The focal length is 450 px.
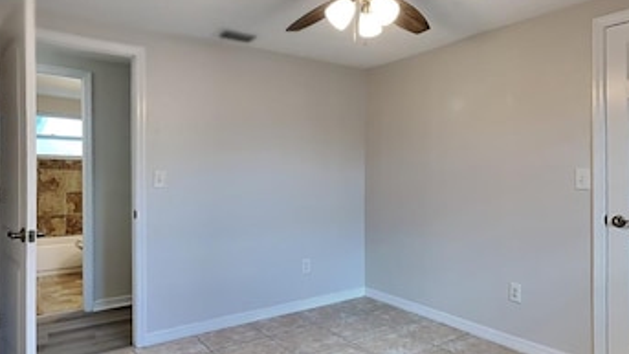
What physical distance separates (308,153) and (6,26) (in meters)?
2.16

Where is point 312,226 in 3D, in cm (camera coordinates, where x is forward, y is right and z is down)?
(383, -1, 44)

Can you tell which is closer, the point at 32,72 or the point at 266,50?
the point at 32,72

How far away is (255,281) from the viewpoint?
138 inches

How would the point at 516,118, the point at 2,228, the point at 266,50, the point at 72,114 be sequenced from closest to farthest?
1. the point at 2,228
2. the point at 516,118
3. the point at 266,50
4. the point at 72,114

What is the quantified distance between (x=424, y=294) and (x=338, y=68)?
2.05 m

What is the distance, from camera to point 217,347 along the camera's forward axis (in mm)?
2939

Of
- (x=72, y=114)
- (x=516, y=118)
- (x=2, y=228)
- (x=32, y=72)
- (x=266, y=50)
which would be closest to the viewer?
(x=32, y=72)

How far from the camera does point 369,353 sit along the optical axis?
279 centimetres

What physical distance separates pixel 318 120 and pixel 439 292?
1.73 m

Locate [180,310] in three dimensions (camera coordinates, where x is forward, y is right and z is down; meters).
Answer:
(3.15, -0.94, 0.96)

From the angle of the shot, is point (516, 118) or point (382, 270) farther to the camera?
point (382, 270)

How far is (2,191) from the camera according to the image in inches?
94.1

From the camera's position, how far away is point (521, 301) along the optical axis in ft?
9.20

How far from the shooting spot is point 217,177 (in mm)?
3358

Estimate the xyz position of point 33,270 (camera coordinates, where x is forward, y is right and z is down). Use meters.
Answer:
(1.98, -1.23, 0.42)

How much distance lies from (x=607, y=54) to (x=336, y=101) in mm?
2083

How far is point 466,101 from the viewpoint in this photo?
126 inches

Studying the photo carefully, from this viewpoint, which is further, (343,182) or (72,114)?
(72,114)

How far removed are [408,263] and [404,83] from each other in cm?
149

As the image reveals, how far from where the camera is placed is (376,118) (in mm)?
4037

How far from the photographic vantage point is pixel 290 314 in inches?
142

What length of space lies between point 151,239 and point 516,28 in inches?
109
